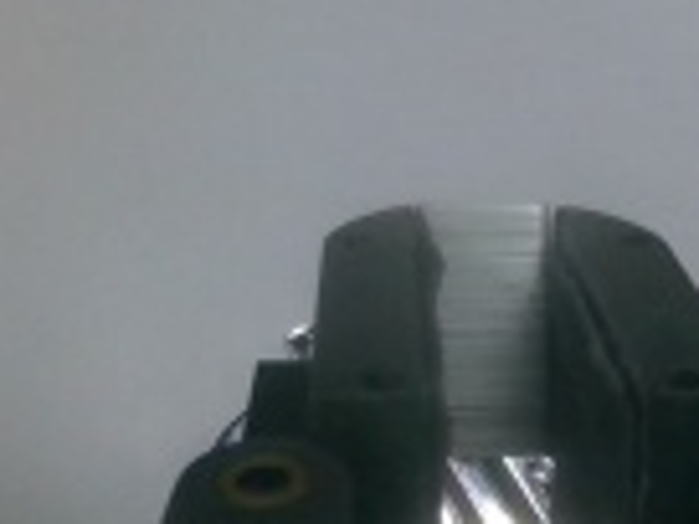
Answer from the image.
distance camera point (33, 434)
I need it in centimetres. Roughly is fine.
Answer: Estimated at 21 cm.
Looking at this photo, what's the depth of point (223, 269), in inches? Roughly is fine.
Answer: 9 in, roughly.
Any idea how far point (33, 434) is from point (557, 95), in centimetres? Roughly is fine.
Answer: It comes to 13 cm.
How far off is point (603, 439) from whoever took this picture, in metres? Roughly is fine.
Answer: About 0.08 m from the camera.
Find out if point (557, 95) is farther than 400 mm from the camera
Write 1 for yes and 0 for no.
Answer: 0
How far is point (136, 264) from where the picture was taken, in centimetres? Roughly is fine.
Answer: Around 23 cm.
